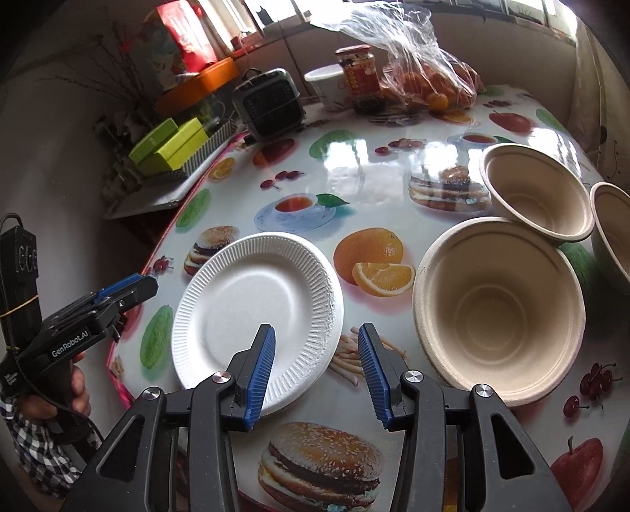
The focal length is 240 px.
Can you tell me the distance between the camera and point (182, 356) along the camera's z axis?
0.197 meters

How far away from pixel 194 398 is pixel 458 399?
0.085 metres

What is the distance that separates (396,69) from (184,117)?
2.075 ft

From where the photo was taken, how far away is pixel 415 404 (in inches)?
2.39

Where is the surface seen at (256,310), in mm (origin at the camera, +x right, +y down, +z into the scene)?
(-52, 39, 213)

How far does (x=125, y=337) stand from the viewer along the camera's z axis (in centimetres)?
28.9

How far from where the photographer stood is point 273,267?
0.228 metres

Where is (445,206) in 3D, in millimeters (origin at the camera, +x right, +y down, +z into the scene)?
(134, -63, 217)

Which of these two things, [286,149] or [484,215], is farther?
[286,149]

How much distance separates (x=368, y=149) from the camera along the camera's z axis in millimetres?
309

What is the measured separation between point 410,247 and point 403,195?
0.070 metres

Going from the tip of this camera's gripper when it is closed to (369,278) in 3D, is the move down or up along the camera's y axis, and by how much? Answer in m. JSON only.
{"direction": "up", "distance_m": 0.027}

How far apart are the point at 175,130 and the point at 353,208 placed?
54.4cm

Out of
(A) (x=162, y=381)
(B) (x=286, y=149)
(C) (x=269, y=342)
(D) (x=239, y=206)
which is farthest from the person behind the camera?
(B) (x=286, y=149)

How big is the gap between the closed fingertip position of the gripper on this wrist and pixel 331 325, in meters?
0.040

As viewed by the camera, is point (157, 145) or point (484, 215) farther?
point (157, 145)

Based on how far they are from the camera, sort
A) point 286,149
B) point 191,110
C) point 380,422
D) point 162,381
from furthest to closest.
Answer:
point 191,110, point 286,149, point 162,381, point 380,422

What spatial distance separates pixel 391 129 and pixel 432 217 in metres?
0.202

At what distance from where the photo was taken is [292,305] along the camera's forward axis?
0.202 metres

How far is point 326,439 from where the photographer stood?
0.146m

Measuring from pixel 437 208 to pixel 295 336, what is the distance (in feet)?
0.603

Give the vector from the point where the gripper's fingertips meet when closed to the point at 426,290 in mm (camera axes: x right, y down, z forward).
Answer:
(69, -22, 12)

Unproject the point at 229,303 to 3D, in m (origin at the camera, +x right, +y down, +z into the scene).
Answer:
(-0.084, 0.035, 0.228)

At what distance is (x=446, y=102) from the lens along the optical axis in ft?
0.971

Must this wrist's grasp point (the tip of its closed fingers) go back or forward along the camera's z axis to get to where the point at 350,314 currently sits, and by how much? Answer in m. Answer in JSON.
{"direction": "forward", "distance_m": 0.065}

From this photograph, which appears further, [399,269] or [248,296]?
[248,296]

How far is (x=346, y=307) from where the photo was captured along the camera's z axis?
0.655 feet
